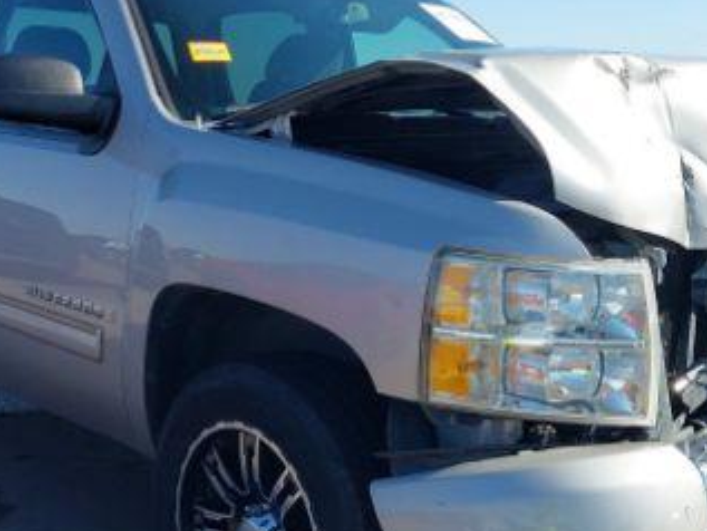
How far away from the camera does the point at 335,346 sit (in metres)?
2.87

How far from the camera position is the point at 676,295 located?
286 centimetres

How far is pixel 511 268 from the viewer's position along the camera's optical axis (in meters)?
2.40

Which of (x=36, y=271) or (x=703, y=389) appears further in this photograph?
(x=36, y=271)

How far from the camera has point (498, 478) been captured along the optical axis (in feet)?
7.57

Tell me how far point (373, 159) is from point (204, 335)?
29.5 inches

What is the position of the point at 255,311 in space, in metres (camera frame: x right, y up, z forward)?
(-0.26, -0.12, 3.10)

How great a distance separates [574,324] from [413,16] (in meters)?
2.42

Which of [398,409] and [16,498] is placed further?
[16,498]

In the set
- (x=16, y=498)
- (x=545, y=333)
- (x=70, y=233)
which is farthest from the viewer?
(x=16, y=498)

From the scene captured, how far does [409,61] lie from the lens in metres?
2.62

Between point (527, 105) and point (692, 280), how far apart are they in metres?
0.63

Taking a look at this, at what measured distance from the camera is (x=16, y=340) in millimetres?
3931

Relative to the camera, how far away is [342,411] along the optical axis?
106 inches

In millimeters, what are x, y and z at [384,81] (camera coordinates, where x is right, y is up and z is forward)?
(70, 418, 2778)

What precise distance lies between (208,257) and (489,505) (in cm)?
106

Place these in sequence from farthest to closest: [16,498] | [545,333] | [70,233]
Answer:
[16,498]
[70,233]
[545,333]

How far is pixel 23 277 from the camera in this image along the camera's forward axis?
3.79m

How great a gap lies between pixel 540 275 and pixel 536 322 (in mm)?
93

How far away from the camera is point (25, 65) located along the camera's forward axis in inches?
130

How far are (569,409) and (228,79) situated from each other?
1.74m

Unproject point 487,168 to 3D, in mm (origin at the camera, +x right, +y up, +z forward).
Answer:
(340, 245, 3092)
